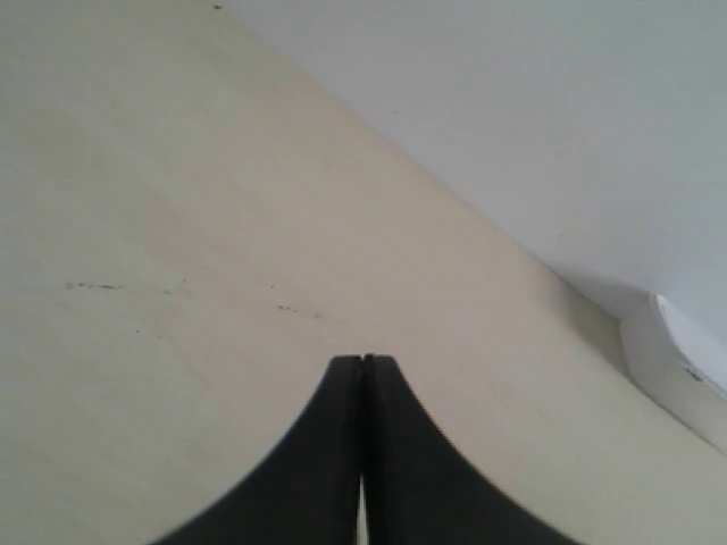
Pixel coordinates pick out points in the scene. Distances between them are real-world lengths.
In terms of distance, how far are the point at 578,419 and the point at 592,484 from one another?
0.065 meters

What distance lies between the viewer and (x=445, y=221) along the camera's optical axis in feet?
2.017

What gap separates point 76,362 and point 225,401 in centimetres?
7.6

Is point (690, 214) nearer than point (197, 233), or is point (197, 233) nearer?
point (197, 233)

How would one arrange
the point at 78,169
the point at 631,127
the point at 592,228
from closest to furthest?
the point at 78,169 < the point at 631,127 < the point at 592,228

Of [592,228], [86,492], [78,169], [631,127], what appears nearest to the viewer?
[86,492]

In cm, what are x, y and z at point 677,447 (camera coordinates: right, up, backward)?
(32.5, -20.6, -58.0)

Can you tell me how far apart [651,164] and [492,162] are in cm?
16.5

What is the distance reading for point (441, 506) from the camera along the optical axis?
66 mm

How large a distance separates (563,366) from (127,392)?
0.424 metres

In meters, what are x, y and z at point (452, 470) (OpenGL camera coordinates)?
(0.012, -0.030, -0.075)

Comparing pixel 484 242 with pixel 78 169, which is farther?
pixel 484 242

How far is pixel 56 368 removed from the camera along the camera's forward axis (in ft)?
0.850

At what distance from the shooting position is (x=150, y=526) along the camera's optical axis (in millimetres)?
238

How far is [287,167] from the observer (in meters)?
0.495

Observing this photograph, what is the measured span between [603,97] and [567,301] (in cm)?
23.8

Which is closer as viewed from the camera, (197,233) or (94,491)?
(94,491)

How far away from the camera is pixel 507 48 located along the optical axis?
22.57 inches

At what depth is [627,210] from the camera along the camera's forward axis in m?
0.637

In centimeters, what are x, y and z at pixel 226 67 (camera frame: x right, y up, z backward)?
(-13.1, 17.5, -54.7)

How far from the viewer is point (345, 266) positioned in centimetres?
44.8

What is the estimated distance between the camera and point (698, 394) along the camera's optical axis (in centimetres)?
59.4

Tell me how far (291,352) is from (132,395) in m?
0.103
